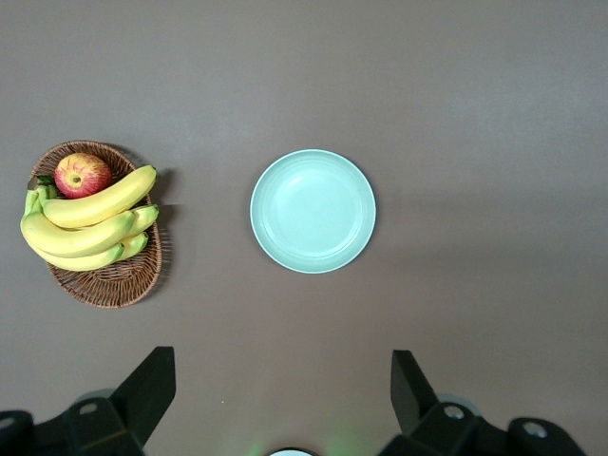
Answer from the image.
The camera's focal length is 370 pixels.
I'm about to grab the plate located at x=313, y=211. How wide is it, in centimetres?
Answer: Approximately 20.0 centimetres
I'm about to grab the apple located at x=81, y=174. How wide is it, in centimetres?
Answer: Approximately 7.7 centimetres
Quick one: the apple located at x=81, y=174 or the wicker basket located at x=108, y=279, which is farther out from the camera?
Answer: The wicker basket
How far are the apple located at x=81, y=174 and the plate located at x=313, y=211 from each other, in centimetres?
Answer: Approximately 35.4 centimetres
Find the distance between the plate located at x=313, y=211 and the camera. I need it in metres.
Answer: Approximately 0.603 metres
